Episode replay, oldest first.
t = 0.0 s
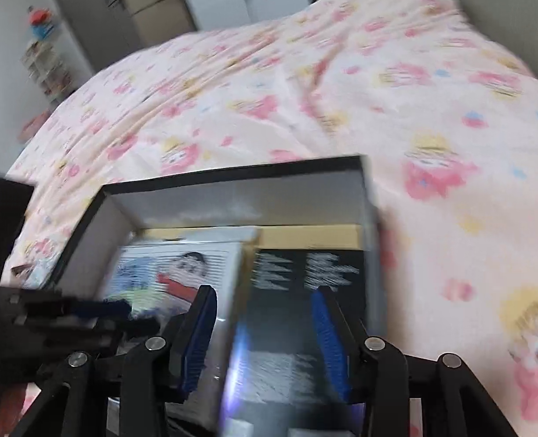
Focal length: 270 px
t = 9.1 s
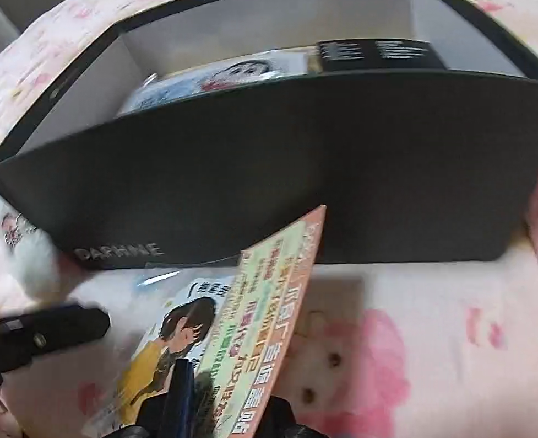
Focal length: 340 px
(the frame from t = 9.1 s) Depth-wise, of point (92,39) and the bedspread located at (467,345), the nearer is the bedspread located at (467,345).
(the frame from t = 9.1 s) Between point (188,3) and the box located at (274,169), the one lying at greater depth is point (188,3).
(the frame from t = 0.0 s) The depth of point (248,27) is 811 mm.
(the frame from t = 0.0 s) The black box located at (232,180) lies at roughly 245 mm from the camera.
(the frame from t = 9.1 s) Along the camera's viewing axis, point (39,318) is 117 mm out.
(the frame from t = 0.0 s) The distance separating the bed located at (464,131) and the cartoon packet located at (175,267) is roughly 360 mm.
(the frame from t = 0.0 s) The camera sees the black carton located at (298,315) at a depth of 202 mm.
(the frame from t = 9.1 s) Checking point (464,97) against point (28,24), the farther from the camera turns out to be point (28,24).
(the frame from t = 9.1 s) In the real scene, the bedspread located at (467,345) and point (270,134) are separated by 130 mm, point to point.
